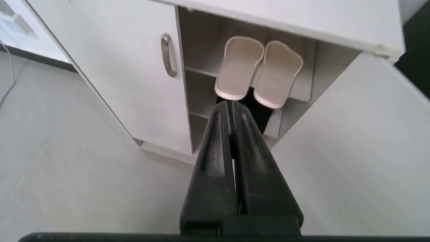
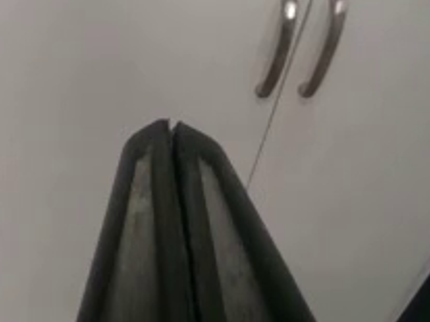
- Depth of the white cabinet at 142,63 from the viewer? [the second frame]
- ~19.2 inches
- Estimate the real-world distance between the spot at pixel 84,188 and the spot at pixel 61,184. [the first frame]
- ~4.1 inches
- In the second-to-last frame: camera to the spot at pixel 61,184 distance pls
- ~36.1 inches
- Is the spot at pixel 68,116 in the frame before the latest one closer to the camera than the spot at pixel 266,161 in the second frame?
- no
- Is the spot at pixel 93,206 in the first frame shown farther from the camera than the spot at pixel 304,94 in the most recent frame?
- yes
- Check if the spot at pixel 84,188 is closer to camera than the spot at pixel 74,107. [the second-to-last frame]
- yes
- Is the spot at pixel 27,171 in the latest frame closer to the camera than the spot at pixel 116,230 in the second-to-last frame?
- yes
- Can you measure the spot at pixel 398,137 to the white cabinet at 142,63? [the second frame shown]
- ~9.9 inches
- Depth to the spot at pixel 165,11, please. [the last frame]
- ~18.3 inches
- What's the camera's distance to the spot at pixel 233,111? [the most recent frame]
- ~21.5 inches
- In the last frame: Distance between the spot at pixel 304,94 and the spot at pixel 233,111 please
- ~2.2 inches
